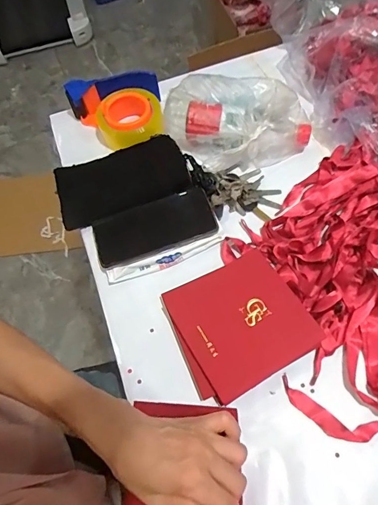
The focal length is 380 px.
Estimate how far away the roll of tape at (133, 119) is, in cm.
62.6
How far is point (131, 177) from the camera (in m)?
0.575
